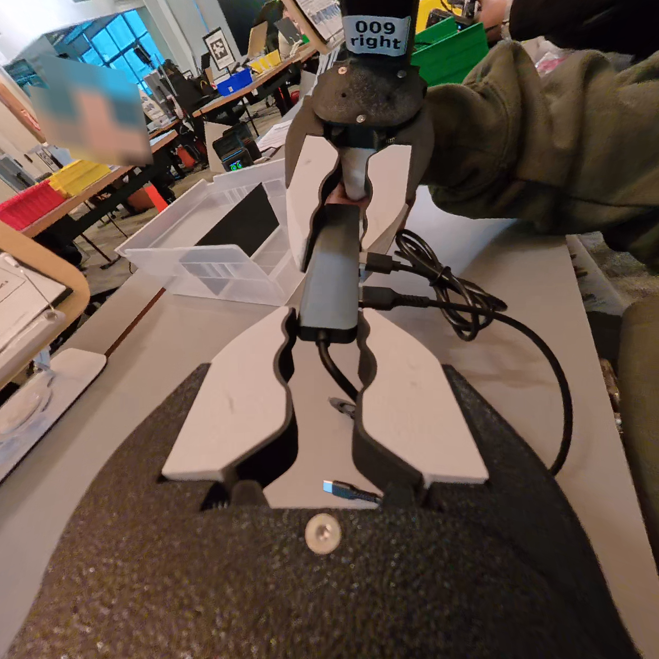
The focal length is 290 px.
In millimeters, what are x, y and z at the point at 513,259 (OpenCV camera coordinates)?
(180, -69, 288)

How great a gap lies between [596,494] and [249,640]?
20.4 cm

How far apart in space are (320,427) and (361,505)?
0.222 feet

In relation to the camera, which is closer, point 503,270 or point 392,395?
point 392,395

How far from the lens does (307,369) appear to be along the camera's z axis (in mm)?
287

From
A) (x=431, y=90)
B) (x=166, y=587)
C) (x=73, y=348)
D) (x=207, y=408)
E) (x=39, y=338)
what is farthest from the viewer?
(x=73, y=348)

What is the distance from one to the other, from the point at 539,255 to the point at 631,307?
8.1 centimetres

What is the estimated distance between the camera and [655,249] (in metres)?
0.26

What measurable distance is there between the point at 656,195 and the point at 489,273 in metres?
0.12

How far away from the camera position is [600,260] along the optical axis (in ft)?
3.51

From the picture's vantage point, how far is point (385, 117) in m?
0.19

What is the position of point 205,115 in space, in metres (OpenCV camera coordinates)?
(-1.287, -2.212, 3.020)

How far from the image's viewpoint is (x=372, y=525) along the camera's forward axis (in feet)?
0.16

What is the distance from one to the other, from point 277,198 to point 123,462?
494 mm

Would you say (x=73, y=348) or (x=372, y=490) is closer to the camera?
(x=372, y=490)

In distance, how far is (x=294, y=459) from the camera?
0.08 m

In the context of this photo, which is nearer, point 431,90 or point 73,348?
point 431,90

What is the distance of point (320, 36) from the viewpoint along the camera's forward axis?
84.5 cm

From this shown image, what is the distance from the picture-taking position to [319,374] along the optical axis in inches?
10.97

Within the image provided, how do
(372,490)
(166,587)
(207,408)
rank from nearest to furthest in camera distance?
(166,587)
(207,408)
(372,490)

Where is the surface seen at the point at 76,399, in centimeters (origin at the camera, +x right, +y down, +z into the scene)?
(-35.3, 9.8, 39.6)

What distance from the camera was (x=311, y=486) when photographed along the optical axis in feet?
0.70

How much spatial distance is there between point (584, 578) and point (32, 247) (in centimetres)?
54.7
